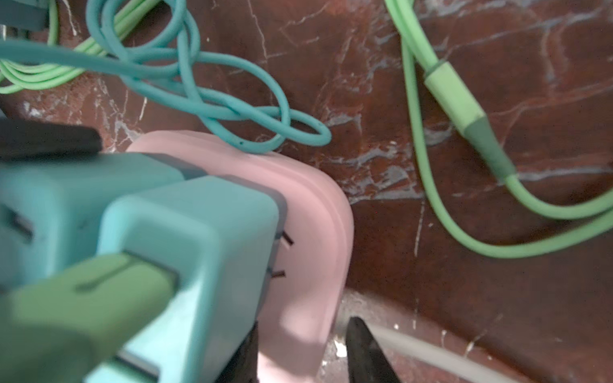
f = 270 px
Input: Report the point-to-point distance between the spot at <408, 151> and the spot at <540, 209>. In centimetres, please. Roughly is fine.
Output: It's about 4 cm.
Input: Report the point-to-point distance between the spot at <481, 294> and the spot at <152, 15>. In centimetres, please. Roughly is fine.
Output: It's about 19 cm.
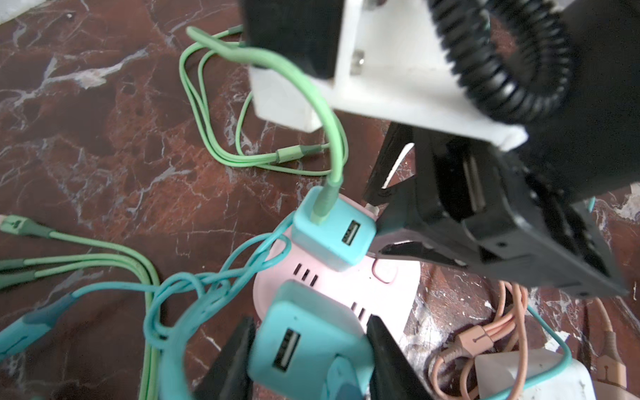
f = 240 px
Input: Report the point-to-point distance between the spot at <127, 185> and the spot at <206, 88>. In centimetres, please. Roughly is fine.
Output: It's about 11 cm.
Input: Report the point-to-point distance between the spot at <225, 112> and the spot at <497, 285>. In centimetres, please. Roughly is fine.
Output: It's about 28 cm.
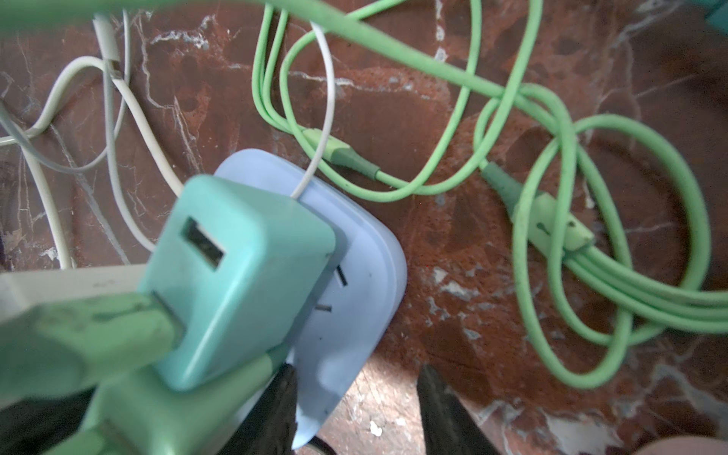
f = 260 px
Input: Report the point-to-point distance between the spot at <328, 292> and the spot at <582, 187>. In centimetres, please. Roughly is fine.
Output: It's about 10 cm.
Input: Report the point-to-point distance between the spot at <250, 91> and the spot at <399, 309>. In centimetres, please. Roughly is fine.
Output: It's about 14 cm.
